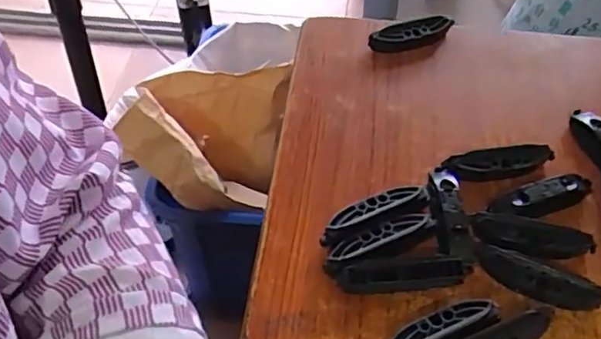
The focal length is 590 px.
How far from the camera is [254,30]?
0.94m

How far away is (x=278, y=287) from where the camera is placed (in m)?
0.37

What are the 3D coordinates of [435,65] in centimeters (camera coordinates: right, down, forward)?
(11.7, -9.0, 50.6)

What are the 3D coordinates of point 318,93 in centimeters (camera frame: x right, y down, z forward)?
(1.5, -6.2, 48.5)

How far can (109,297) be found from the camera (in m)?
0.25

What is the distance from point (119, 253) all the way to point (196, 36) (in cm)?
91.0

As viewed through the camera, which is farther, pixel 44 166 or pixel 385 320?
pixel 385 320

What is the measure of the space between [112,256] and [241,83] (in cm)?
55.2

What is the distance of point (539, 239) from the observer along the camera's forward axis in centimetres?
36.8

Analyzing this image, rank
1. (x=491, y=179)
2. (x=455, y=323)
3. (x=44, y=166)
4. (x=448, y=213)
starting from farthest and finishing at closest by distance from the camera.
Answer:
(x=491, y=179) > (x=448, y=213) > (x=455, y=323) > (x=44, y=166)

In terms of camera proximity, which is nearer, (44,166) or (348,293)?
(44,166)

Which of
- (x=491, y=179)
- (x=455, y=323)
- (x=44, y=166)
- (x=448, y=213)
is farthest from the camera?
(x=491, y=179)

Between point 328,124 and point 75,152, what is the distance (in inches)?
8.89

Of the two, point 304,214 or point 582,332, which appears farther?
point 304,214

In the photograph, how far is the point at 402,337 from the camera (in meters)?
0.33

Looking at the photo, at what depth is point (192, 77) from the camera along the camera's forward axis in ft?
2.59

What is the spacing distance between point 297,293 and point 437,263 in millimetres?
89

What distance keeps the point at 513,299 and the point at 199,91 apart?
550mm

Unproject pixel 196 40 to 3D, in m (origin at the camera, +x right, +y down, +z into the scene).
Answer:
(-0.198, -0.245, 1.138)

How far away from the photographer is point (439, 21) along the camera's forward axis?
1.659ft

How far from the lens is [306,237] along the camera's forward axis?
38.9 centimetres

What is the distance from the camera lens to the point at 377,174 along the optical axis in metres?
0.43

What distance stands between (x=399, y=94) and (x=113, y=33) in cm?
109.0
